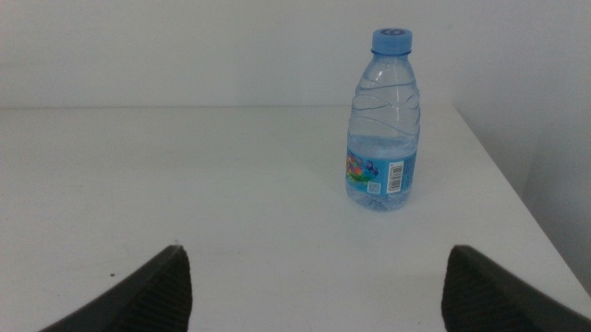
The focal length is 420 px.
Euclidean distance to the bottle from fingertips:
26 centimeters
